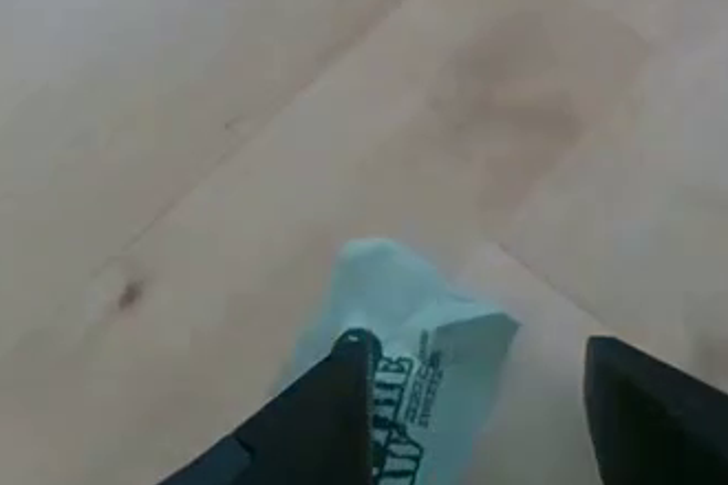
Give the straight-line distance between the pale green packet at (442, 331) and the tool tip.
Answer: roughly 0.7 cm
